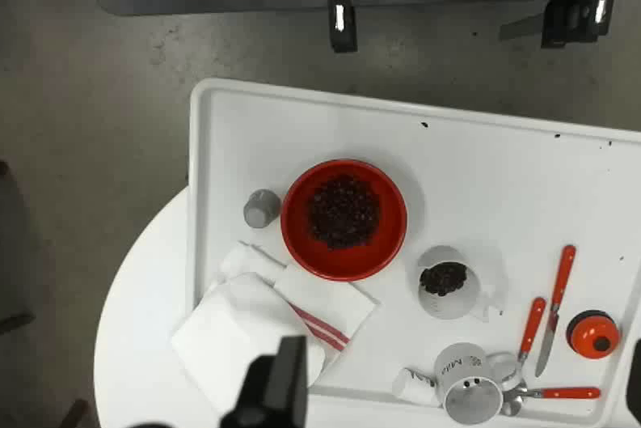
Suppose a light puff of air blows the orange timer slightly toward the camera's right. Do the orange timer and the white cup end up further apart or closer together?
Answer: further apart
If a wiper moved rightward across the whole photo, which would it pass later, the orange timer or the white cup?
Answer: the orange timer
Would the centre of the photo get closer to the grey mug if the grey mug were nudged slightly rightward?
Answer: no
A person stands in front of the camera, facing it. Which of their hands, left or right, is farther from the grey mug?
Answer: right
